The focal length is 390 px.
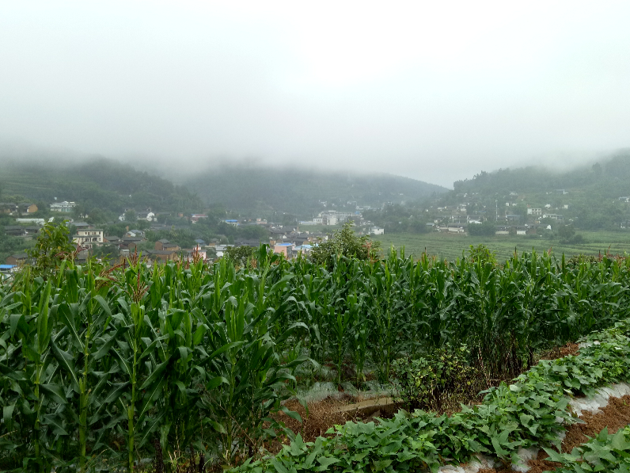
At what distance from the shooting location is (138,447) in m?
2.76

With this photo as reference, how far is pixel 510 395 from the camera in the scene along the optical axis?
130 inches

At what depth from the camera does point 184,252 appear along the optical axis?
6382 millimetres

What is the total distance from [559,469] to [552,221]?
42.7 metres

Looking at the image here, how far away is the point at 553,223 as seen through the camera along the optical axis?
3847 cm

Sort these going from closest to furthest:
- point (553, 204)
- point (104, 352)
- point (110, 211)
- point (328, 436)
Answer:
1. point (104, 352)
2. point (328, 436)
3. point (110, 211)
4. point (553, 204)

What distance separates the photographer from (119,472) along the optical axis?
2874 millimetres

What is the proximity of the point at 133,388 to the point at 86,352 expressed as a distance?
412 millimetres

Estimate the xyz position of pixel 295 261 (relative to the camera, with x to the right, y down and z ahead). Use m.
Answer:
(-0.34, 0.44, 6.70)

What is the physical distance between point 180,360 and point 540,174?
67544mm

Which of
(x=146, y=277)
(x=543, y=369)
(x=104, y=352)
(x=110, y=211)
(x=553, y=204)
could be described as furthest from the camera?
(x=553, y=204)

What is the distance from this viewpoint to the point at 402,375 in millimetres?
4532

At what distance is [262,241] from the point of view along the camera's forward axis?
5.66 metres

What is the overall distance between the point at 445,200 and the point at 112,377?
157 ft

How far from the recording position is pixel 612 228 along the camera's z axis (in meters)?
40.3

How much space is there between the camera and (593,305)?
20.9 ft

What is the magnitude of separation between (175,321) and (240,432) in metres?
1.08

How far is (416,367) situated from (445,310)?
45.1 inches

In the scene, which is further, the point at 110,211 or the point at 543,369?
the point at 110,211

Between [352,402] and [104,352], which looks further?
[352,402]

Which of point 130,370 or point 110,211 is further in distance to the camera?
point 110,211

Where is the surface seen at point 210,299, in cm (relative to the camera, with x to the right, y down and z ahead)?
(-97, 59, 358)

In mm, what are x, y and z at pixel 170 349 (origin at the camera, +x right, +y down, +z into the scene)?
(-1072, 839, 2865)
